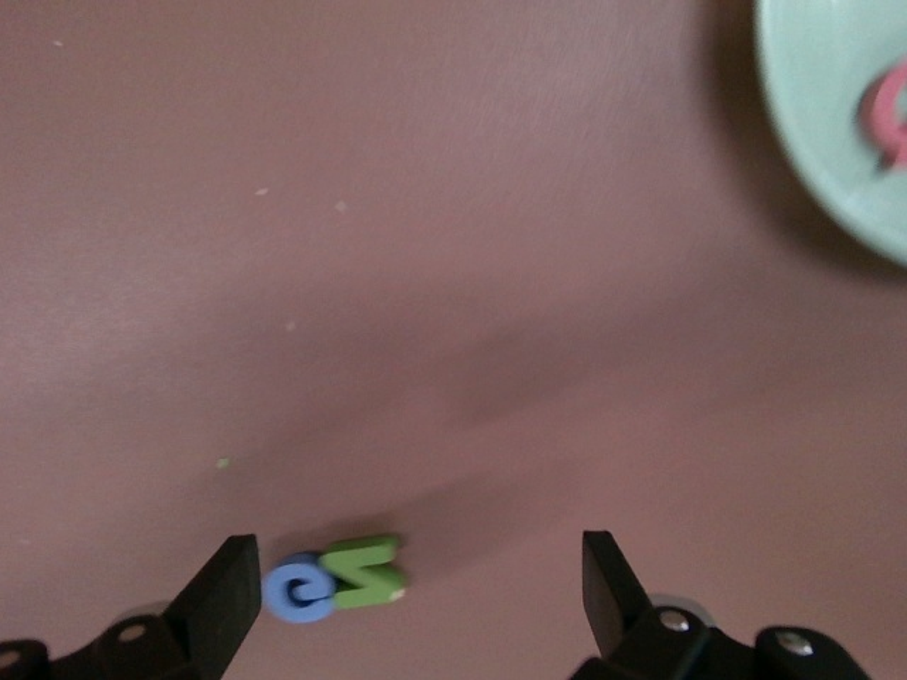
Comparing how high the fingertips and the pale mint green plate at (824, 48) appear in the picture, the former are lower.
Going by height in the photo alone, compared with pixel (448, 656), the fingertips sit higher.
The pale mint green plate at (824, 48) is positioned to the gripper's right.
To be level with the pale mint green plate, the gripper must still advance 5.0 cm.
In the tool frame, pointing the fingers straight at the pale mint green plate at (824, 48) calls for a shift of 14.4 cm to the right and 16.1 cm up.
